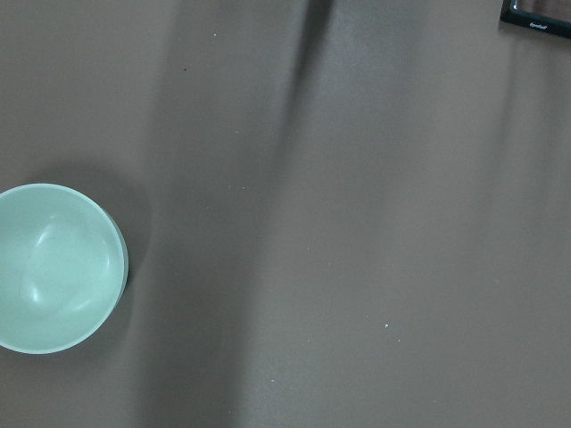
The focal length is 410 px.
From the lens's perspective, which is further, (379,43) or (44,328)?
(379,43)

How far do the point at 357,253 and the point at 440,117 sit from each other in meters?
0.151

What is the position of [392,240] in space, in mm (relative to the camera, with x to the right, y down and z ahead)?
(98, 26, 384)

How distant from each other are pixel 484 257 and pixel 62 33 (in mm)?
451

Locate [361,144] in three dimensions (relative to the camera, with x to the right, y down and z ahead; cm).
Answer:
(7.1, -6.5, 38.8)

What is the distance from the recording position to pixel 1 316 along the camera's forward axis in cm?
34.6

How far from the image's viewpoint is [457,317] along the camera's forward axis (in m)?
0.379

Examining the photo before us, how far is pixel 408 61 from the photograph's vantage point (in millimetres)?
393

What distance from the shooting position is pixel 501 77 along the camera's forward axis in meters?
0.392

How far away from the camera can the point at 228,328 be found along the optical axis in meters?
0.378

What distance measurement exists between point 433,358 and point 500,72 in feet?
0.907

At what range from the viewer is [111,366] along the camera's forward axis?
37.6 cm

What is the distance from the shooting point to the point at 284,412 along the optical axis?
374 millimetres

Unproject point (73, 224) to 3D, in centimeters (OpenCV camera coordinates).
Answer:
(-19.2, 1.0, 37.3)

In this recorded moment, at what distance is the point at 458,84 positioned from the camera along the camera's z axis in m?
0.392

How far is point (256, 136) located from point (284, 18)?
0.386ft

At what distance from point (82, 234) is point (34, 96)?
0.141m

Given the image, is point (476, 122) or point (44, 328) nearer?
point (44, 328)

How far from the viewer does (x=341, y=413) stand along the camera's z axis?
374 mm

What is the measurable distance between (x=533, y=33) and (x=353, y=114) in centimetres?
19.1
